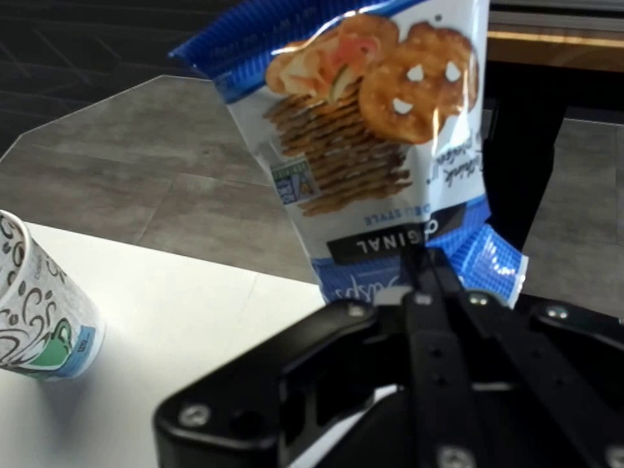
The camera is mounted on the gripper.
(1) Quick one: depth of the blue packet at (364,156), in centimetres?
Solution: ~14.7 cm
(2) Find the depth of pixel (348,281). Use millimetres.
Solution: ~173 mm
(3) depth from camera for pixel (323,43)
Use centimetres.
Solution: ~13.5 cm
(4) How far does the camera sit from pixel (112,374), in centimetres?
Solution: ~36.6 cm
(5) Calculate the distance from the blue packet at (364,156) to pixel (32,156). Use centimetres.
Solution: ~199.7 cm
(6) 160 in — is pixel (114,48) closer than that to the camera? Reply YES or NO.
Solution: YES
